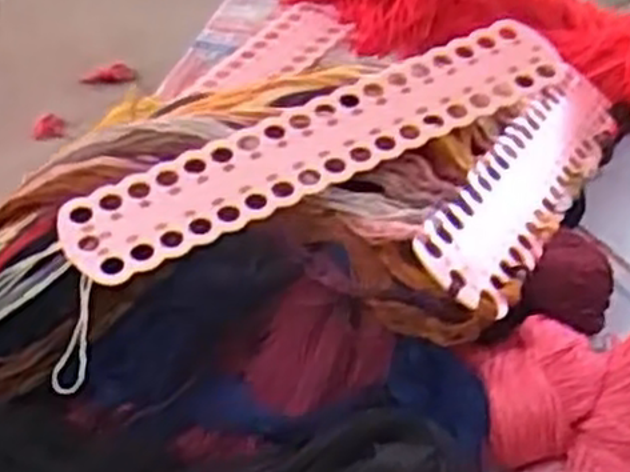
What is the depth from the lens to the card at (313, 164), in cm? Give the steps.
Edge pixels: (66, 254), (548, 42)
Real span across the view ~ 29.1 cm
Apparent span = sqrt((548 - 66)**2 + (254 - 42)**2) = 527 px
Focal length ~ 960 px
Distance = focal length * real span / apparent span = 960 * 29.1 / 527 = 53.0 cm
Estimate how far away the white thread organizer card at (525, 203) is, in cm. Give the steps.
Edge pixels: (605, 98), (442, 288)
Real span across the view ~ 14.7 cm
Apparent span = sqrt((605 - 442)**2 + (288 - 98)**2) = 250 px
Distance = focal length * real span / apparent span = 960 * 14.7 / 250 = 56.4 cm
